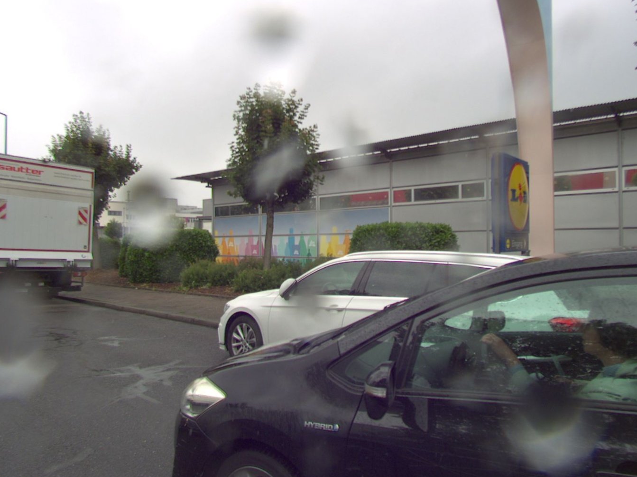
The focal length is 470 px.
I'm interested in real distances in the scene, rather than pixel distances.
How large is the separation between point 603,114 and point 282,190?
30.8 ft

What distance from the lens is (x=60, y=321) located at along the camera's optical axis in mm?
9531

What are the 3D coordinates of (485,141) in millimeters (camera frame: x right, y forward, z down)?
(5536, 15811, -3133)

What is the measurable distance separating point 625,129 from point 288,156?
954 cm

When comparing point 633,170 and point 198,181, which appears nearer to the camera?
point 633,170

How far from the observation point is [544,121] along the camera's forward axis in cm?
1021

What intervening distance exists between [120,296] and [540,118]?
11890 millimetres

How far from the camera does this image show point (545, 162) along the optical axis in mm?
10349

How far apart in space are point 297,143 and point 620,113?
30.3ft

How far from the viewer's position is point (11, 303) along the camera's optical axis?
12097 mm

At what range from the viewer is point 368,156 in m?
18.7

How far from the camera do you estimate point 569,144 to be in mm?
14278

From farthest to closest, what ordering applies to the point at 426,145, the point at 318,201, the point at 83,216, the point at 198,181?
the point at 198,181, the point at 318,201, the point at 426,145, the point at 83,216

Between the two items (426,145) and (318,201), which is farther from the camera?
(318,201)

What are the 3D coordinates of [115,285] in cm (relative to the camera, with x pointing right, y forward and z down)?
(-747, 1721, 167)

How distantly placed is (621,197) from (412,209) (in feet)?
21.4

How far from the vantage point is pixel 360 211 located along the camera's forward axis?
19215mm

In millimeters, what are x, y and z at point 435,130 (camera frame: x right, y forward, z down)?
(3803, 15437, -3398)

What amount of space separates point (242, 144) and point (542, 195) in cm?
843

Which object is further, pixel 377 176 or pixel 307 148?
pixel 377 176

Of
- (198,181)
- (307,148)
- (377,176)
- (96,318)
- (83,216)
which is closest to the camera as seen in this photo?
(96,318)

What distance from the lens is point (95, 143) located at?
72.2 ft

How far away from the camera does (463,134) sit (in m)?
16.1
